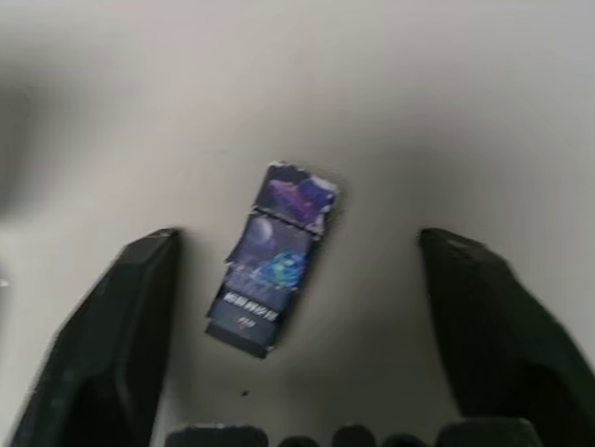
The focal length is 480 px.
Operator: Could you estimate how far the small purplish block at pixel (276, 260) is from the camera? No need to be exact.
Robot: 106 mm.
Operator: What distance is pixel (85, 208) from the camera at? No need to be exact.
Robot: 120 mm.
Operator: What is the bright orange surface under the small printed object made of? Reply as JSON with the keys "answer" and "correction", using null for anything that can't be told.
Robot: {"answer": null, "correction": "The surface is not bright orange; it is a pale greyish white, and its material can't be told from the photo."}
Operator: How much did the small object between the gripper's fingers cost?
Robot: The photo doesn't show its price, so I can't tell.
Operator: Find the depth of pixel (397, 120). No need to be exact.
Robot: 129 mm.
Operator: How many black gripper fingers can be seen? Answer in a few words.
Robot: Two gripper fingers.
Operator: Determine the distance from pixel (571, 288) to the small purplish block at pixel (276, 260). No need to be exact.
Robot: 76 mm.
